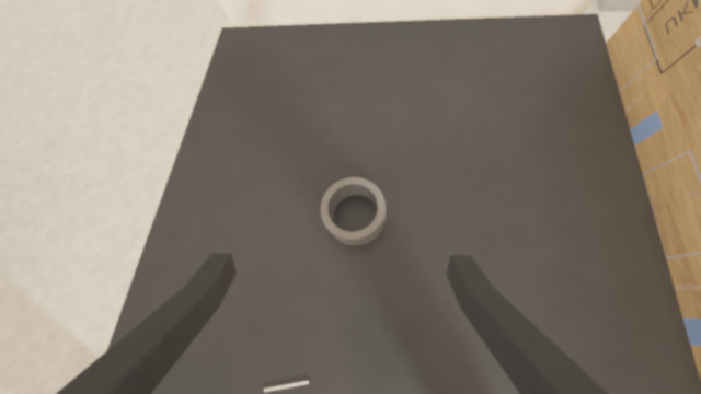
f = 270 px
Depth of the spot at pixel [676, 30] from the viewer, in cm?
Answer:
45.7 cm
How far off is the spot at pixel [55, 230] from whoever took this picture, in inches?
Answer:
61.8 in
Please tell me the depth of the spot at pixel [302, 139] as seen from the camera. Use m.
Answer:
0.524 m
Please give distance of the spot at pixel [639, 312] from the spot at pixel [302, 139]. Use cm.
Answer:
56.6 cm
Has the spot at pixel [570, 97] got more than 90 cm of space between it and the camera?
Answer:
no
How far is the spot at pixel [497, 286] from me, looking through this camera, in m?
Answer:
0.397 m
